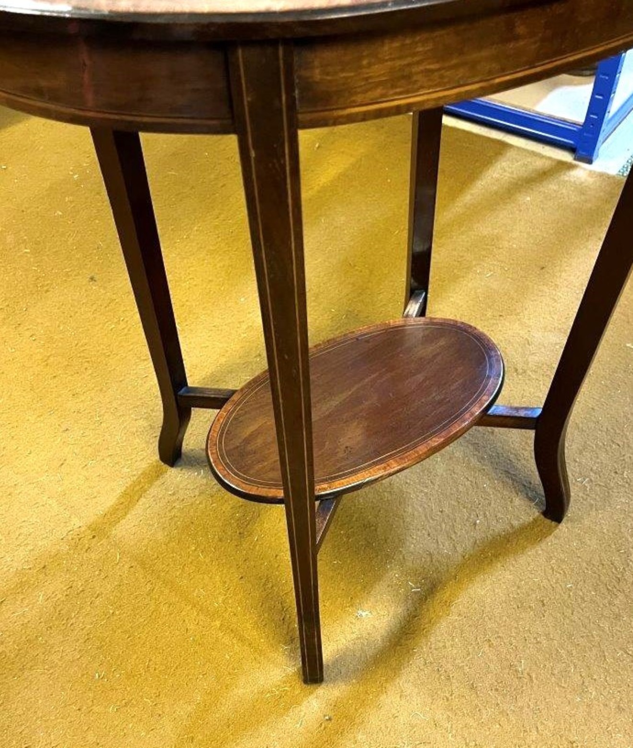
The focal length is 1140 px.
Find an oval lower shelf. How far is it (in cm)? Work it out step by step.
Location: (364, 407)
Edges: (212, 467), (499, 353)
Apparent size = sqrt((499 - 212)^2 + (467 - 353)^2) = 309 px
Real size: about 38.0 cm
Distance from the camera = focal length * real size / apparent size = 1140 * 38.0 / 309 = 140.2 cm
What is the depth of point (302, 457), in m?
1.121
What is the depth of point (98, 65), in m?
0.907
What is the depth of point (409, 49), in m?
0.909
